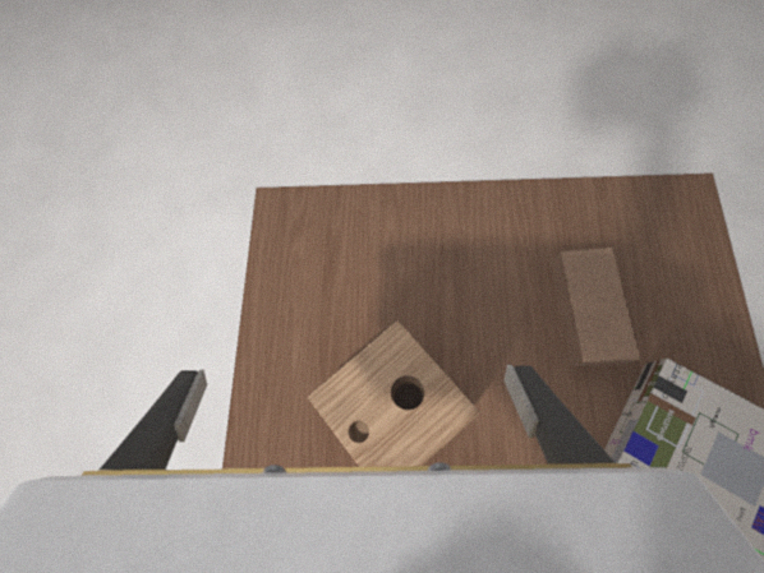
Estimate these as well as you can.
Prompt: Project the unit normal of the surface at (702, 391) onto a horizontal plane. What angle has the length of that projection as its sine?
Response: 0 degrees

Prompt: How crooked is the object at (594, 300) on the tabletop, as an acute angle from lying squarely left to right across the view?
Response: 87 degrees

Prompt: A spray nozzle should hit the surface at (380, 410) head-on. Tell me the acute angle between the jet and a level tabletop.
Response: 90 degrees

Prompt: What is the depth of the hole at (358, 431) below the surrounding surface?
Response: 15 mm

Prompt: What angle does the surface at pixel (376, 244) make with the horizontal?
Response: 0 degrees

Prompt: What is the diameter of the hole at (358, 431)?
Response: 14 mm

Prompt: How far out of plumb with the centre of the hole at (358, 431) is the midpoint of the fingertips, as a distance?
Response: 26 mm

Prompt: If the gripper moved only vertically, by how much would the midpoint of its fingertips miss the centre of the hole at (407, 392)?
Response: 16 mm

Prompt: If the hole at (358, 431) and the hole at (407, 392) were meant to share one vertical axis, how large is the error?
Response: 40 mm

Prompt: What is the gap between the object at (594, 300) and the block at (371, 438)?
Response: 87 mm

